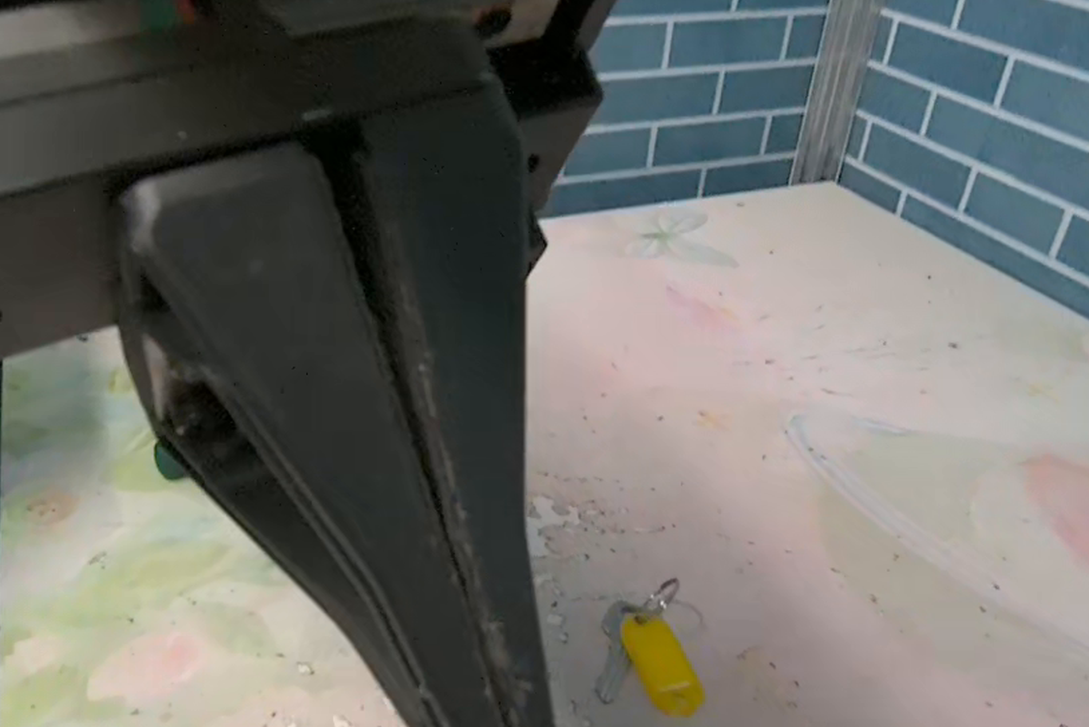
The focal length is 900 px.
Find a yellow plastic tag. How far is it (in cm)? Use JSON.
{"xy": [670, 684], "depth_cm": 36.1}
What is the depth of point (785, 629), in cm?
39.5
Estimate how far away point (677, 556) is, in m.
0.427
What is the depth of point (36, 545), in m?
0.415
